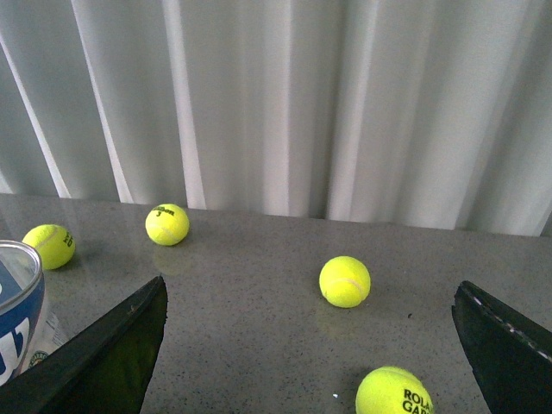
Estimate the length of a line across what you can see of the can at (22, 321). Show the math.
Actual size ~ 8.9 cm
Edge pixels: (22, 242), (22, 365)
Size in pixels = 365 - 242 = 123 px
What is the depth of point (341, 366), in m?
0.390
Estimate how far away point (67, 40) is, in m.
0.562
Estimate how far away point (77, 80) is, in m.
0.601
